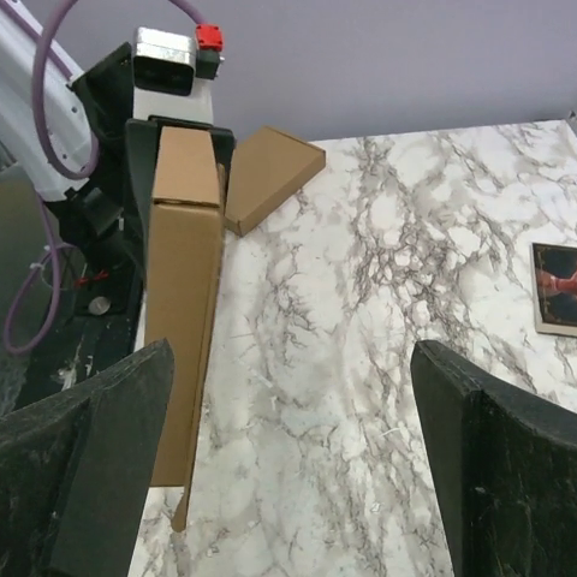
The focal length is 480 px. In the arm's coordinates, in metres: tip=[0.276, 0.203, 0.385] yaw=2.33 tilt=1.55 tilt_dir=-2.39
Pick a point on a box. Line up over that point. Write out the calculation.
Box: at (186, 209)
Going straight down, the gripper lands at: (324, 555)
Gap right in the image: about -0.050 m
Gap up in the image: about 0.083 m
Image right, in the arm's axes = (cos(yaw), sin(yaw)) = (cos(2.33), sin(2.33)) = (-0.688, 0.725)
Image up, in the arm's axes = (-sin(yaw), cos(yaw)) = (-0.725, -0.688)
Move = gap right * image right + gap up * image up = -0.050 * (-0.688, 0.725) + 0.083 * (-0.725, -0.688) = (-0.026, -0.093) m
Goal = tip + move = (0.276, 0.203) + (-0.026, -0.093) = (0.250, 0.110) m
Distance to move = sqrt((-0.026)^2 + (-0.093)^2) = 0.097 m
Lined up already (within 0.02 m)? 0.097 >= 0.02, so no
